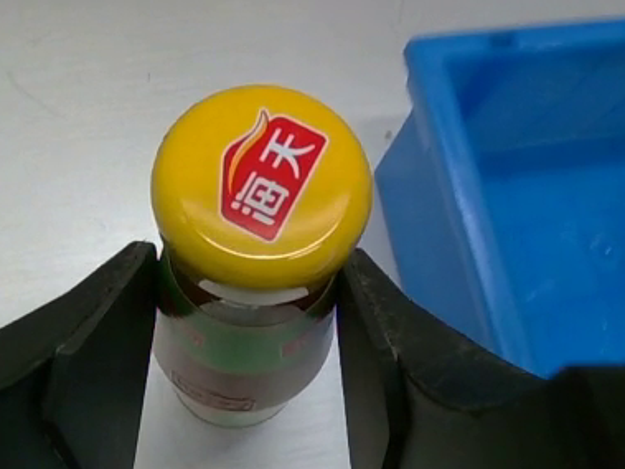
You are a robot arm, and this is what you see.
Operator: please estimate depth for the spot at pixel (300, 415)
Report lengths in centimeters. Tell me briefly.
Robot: The depth is 30.5 cm.
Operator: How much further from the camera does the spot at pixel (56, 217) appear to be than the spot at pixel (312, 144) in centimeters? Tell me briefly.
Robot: 19.4 cm, approximately.
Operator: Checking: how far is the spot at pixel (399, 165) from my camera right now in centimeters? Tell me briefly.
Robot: Approximately 30.2 cm.
